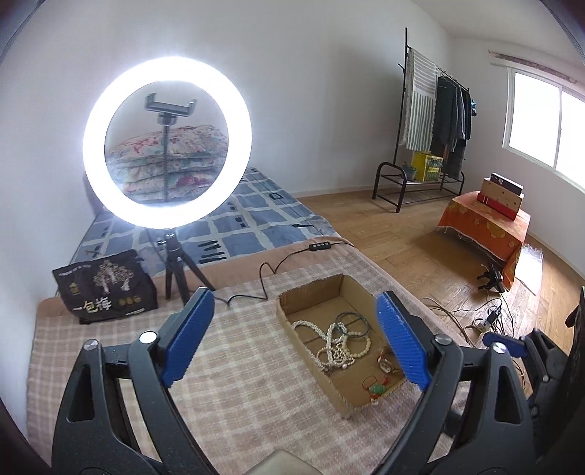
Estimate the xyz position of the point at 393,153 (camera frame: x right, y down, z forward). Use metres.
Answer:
(1.118, -0.851, 2.210)

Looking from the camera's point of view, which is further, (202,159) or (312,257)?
(202,159)

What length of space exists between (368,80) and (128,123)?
1983mm

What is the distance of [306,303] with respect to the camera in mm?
460

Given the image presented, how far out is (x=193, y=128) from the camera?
97.2cm

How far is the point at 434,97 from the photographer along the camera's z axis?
1594mm

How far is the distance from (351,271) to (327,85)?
1.622m

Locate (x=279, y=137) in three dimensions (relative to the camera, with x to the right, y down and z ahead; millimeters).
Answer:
(-103, -714, 1626)

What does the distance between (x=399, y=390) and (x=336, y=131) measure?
6.255 ft

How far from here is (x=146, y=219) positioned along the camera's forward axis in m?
0.299

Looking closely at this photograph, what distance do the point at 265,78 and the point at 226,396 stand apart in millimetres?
1729

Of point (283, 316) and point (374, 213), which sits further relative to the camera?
point (374, 213)

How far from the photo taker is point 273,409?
267 millimetres

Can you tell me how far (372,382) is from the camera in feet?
0.989

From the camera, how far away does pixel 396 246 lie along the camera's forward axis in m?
1.342

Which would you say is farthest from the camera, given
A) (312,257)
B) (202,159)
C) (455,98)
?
(455,98)

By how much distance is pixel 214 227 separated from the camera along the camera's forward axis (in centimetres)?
79.0

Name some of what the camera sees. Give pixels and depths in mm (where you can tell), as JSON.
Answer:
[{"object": "shallow cardboard box", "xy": [314, 292], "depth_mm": 462}, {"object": "black printed bag", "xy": [106, 287], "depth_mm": 341}, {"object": "lit ring light", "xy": [166, 137]}]
